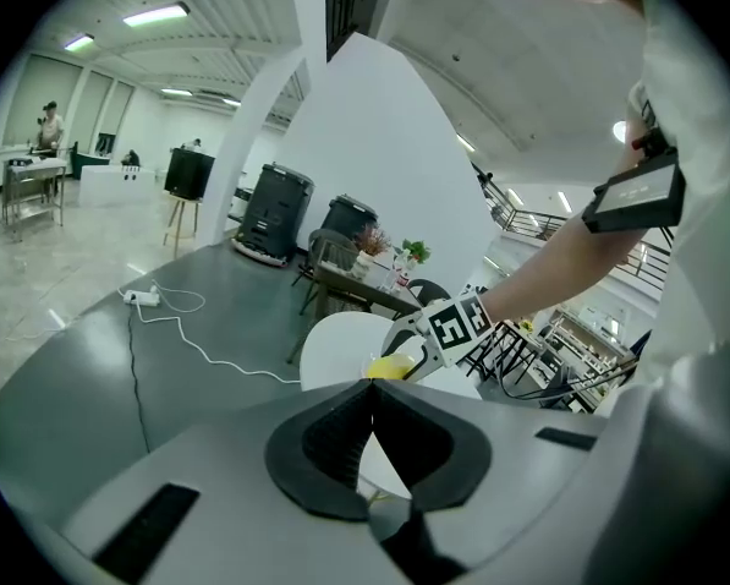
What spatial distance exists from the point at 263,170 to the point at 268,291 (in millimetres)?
1267

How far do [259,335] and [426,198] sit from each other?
278.0cm

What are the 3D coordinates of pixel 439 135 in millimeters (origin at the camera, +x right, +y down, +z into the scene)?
(1131, -2399, 2173)

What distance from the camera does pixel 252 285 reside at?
1.51 metres

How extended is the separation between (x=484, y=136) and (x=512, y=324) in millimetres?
6732

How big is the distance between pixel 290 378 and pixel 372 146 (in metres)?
2.84

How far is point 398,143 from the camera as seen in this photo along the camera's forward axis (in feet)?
7.15

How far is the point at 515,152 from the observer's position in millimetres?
4040

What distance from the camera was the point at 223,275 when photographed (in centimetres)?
140.3

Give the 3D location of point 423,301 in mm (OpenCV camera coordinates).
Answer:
(654, 104, 2005)

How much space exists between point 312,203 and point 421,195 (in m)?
1.61

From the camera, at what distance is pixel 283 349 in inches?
43.81

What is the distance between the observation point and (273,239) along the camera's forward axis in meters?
1.88

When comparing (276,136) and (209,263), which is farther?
(276,136)

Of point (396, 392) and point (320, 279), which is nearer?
point (396, 392)

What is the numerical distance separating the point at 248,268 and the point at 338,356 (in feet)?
5.95

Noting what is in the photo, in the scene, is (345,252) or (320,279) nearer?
(320,279)

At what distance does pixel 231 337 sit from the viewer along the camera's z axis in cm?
97.5

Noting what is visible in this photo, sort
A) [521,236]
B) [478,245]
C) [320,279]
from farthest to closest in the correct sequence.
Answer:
[521,236] → [478,245] → [320,279]

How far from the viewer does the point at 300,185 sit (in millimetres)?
1718

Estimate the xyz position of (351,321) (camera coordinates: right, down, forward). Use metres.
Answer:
(-0.037, 0.079, 0.501)

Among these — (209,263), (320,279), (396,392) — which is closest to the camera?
(396,392)

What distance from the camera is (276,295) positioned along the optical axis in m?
1.58
